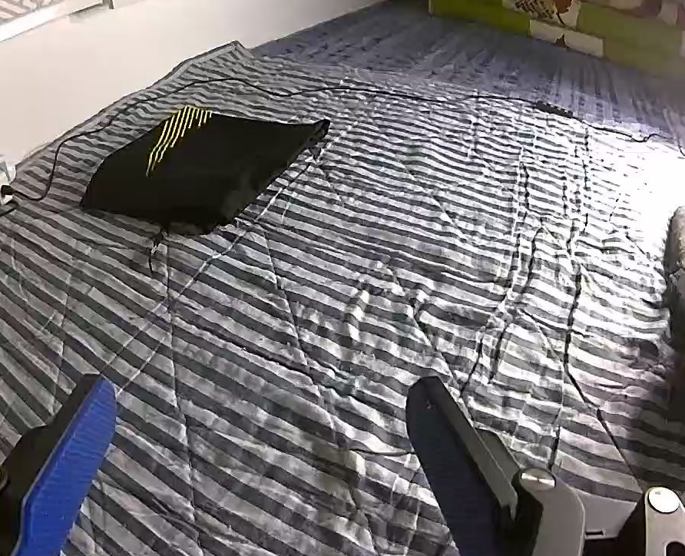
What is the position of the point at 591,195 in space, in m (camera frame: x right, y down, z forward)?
(0.337, -0.104, 0.570)

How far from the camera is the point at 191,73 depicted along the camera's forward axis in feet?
2.85

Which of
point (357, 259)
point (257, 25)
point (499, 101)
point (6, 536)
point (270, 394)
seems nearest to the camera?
point (6, 536)

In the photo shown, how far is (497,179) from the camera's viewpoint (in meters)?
0.58

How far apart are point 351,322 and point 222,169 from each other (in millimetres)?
265

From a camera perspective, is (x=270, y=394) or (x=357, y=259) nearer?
(x=270, y=394)

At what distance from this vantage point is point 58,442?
0.08 meters

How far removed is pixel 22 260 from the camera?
17.80 inches

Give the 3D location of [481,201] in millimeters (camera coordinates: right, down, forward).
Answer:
(165, -88, 544)

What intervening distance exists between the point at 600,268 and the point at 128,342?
0.47 metres

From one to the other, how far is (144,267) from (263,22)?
841mm

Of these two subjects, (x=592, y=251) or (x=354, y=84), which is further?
(x=354, y=84)

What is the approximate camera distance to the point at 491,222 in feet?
1.69

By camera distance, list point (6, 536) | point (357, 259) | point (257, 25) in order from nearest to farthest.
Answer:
point (6, 536) → point (357, 259) → point (257, 25)

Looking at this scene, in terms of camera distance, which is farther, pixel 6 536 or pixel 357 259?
pixel 357 259

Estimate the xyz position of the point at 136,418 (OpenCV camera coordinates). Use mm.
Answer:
(-152, 108, 325)

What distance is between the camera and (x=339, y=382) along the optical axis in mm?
356

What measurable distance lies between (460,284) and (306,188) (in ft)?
0.73

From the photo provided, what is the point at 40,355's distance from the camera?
1.179 feet

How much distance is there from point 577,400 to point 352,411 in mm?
181

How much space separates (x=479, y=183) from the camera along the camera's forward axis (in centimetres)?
57.6

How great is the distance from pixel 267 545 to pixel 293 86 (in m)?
0.75

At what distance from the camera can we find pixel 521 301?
42.1 centimetres
